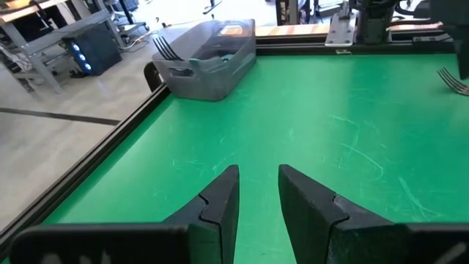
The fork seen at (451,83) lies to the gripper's right.
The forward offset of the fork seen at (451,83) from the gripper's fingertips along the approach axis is 24.9 cm.
